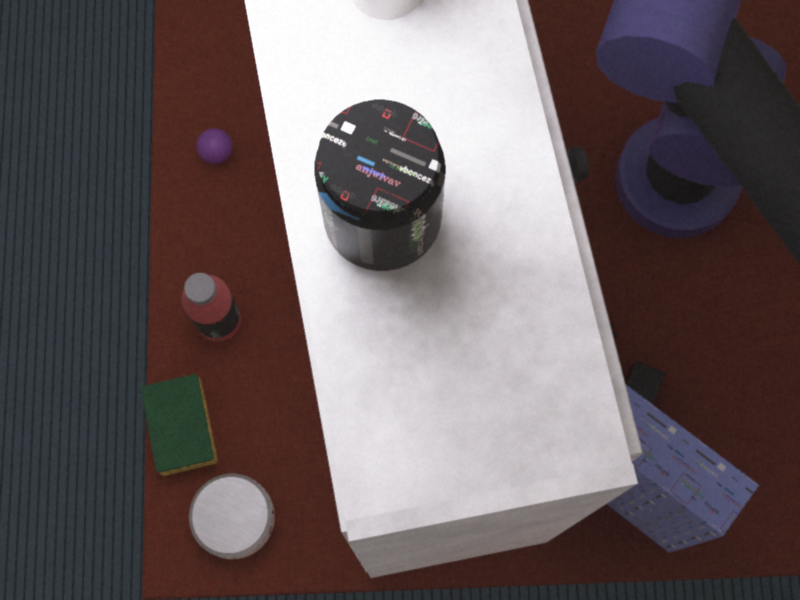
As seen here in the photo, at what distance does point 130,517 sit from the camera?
2129 millimetres

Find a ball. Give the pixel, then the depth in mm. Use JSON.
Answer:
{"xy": [214, 146], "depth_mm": 1319}

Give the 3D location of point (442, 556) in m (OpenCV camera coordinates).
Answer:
(0.040, 0.240, 1.110)

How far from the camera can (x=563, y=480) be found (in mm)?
754

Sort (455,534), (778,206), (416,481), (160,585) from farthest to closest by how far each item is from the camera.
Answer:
(160,585) → (778,206) → (455,534) → (416,481)

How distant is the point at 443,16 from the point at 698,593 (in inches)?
59.85

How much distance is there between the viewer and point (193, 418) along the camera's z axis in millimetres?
1244

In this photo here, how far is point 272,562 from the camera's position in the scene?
1.234m

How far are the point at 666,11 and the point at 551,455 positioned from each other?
1.385 ft

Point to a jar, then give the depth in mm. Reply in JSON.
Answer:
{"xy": [380, 184], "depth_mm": 693}

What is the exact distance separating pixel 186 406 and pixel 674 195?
0.569 metres

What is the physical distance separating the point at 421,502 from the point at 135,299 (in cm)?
157.9

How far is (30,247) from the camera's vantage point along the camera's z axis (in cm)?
226.7

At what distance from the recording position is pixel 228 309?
122.6 centimetres

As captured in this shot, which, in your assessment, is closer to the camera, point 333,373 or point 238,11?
point 333,373

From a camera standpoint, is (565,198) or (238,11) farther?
(238,11)

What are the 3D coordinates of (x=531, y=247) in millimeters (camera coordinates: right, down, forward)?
(88, -35, 797)

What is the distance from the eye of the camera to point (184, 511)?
1.249 meters

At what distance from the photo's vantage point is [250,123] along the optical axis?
53.85 inches
